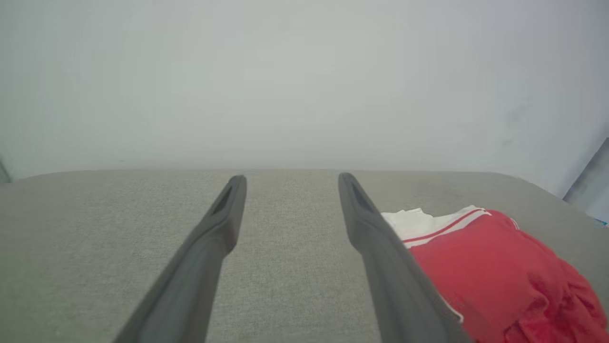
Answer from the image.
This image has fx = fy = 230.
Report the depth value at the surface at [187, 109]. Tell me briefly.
Looks like 0.518m.
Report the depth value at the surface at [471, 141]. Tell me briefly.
Looks like 0.698m.
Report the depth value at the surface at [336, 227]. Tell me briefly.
Looks like 0.312m.
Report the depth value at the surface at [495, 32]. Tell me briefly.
Looks like 0.557m.
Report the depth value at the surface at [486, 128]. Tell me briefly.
Looks like 0.687m.
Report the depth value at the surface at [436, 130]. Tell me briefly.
Looks like 0.657m.
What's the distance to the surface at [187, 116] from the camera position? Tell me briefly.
It's about 0.525m away.
